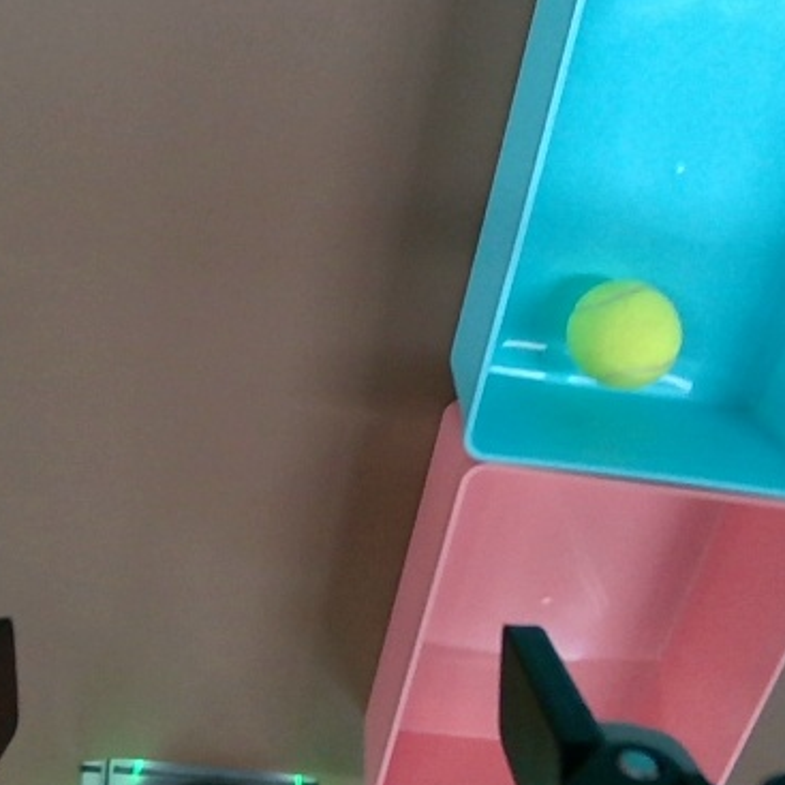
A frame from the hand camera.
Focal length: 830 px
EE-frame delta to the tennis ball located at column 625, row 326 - 8 inches to the right / 1 inch up / 13 inches forward
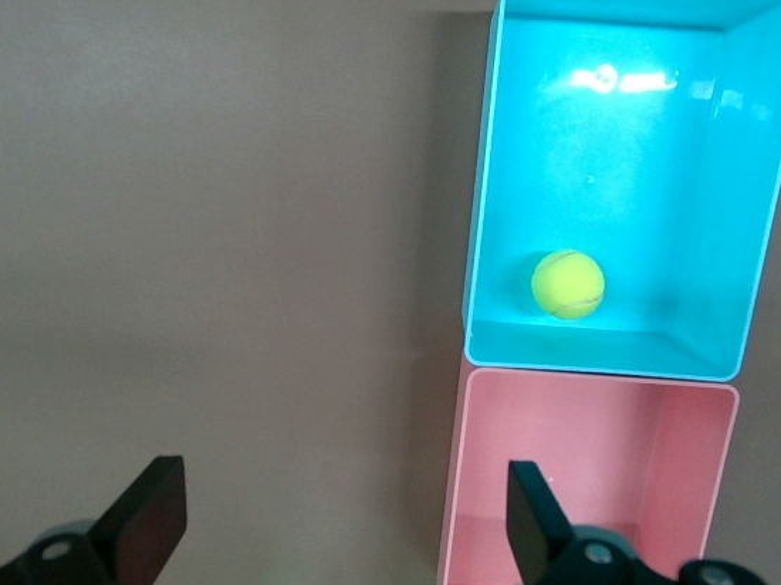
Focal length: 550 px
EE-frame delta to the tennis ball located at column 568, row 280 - 7 inches to the right / 1 inch up / 13 inches forward
